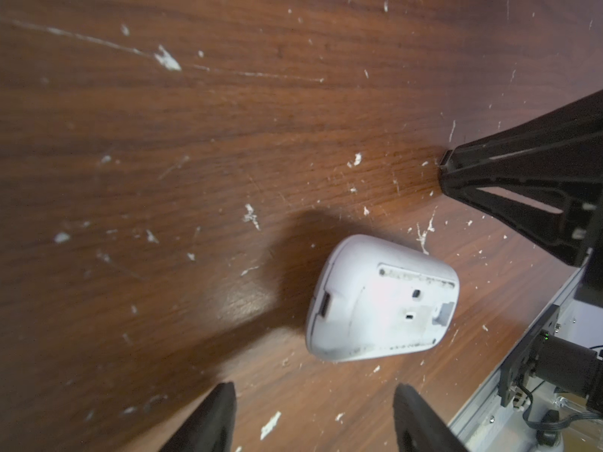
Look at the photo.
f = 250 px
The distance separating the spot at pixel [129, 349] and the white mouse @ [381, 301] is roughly 9.7 centimetres.
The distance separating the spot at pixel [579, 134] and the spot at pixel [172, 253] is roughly 18.4 centimetres.
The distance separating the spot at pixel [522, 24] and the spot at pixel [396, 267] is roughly 20.7 centimetres.
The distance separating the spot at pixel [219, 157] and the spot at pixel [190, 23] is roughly 3.8 centimetres.
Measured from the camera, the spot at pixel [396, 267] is 11.6 centimetres away.
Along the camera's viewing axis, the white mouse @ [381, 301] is 11.1 centimetres out.
